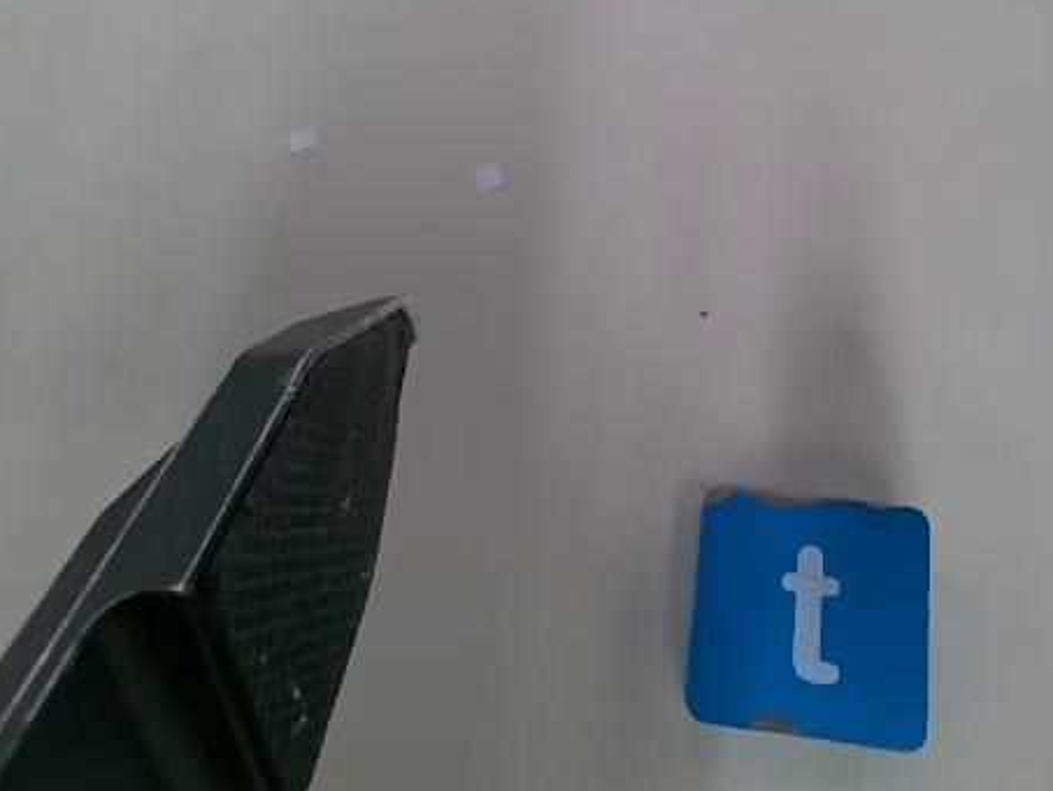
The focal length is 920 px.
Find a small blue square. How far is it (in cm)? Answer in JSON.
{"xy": [812, 587], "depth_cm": 11.5}
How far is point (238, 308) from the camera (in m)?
0.141
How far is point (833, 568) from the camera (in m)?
0.116
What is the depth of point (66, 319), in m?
0.141
